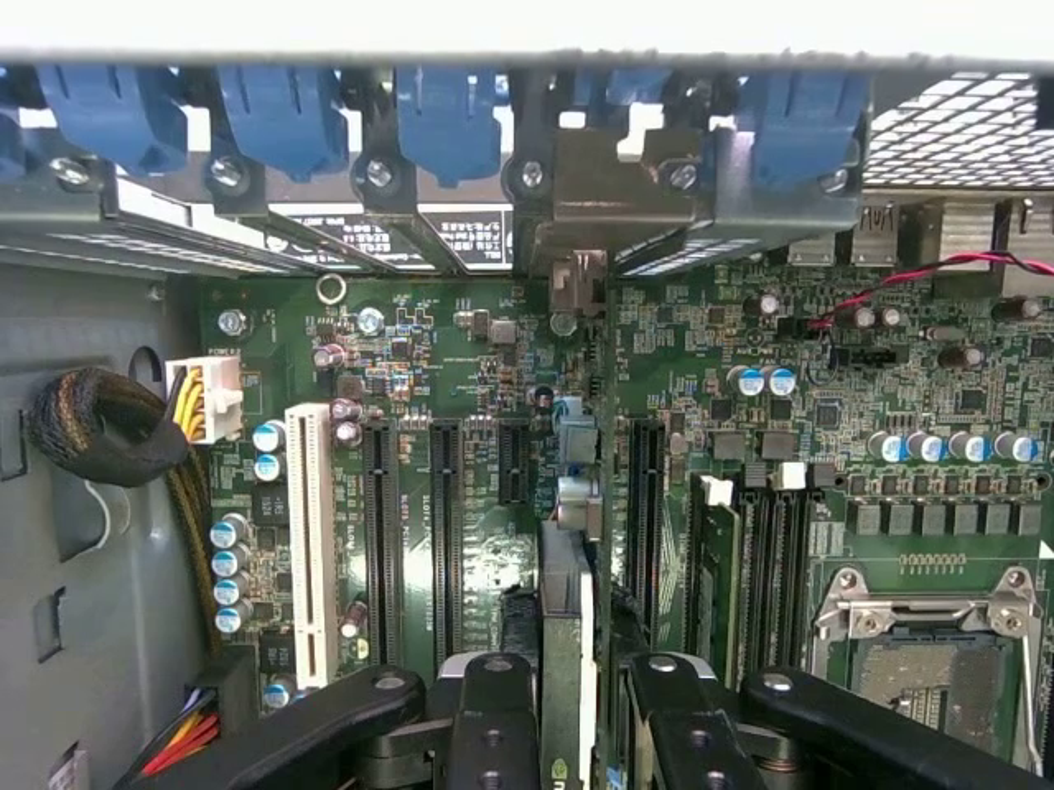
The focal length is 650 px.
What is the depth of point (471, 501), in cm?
20.3
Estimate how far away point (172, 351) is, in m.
0.191
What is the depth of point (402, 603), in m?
0.205
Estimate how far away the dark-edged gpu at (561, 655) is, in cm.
13.0
